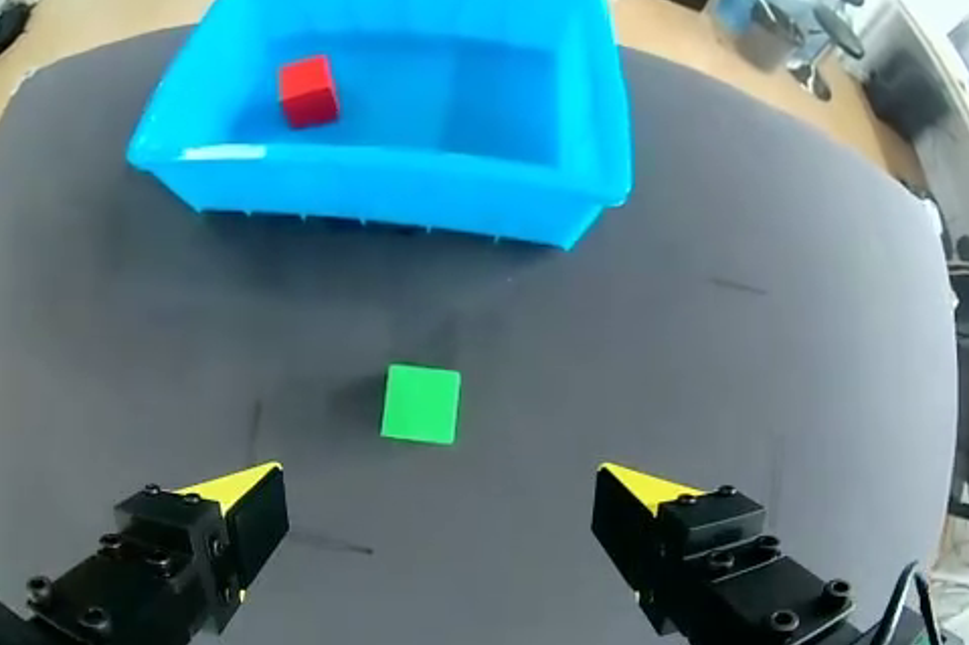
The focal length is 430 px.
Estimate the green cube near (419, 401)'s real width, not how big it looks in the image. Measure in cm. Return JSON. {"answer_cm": 3.0}
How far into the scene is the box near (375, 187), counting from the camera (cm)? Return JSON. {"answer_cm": 17.5}
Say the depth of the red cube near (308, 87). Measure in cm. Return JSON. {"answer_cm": 20.0}
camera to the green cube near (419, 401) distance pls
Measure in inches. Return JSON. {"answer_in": 6.8}
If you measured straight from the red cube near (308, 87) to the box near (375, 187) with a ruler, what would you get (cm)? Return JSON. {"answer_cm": 8.8}
